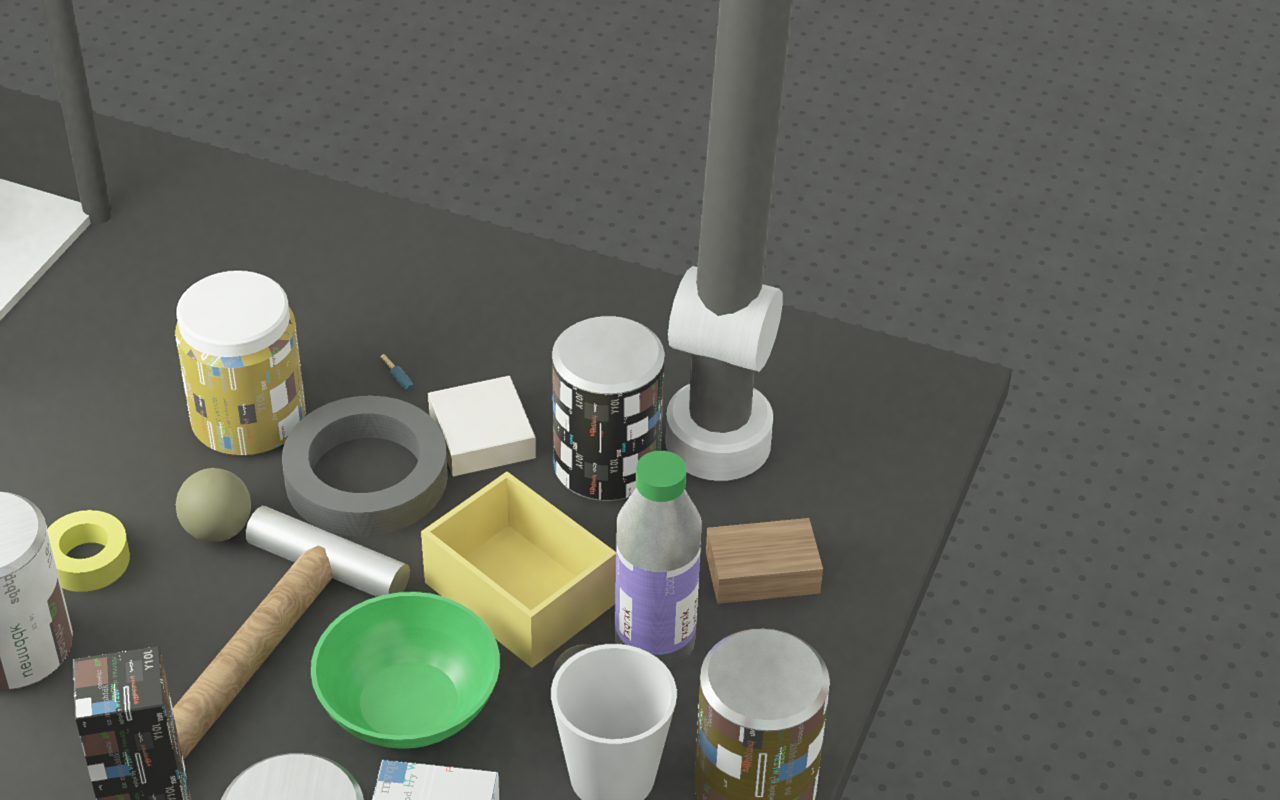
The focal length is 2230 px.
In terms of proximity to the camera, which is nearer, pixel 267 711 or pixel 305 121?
pixel 267 711

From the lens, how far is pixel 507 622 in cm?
140.6

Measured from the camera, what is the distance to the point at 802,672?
4.182 ft

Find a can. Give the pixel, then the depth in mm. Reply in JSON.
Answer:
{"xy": [760, 718], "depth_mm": 1251}

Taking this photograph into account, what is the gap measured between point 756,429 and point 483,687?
0.279 m

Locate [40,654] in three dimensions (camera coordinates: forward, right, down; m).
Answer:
(1.380, -0.372, 0.158)

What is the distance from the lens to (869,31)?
9.957ft

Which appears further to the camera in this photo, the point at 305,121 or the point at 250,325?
the point at 305,121

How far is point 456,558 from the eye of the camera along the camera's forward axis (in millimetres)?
1413

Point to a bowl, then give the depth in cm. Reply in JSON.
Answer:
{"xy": [405, 669], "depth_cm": 140.5}

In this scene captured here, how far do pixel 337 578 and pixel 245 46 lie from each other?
1675mm

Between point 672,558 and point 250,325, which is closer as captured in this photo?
point 672,558

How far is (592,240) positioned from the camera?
2709mm

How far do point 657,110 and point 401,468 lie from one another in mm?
1438

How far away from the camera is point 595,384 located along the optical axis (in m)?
1.443

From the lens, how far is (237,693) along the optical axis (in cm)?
138.4

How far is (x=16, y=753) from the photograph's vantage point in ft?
4.457

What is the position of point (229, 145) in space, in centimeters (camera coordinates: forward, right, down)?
(282.9, -52.2, -32.4)

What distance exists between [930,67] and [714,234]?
5.378ft
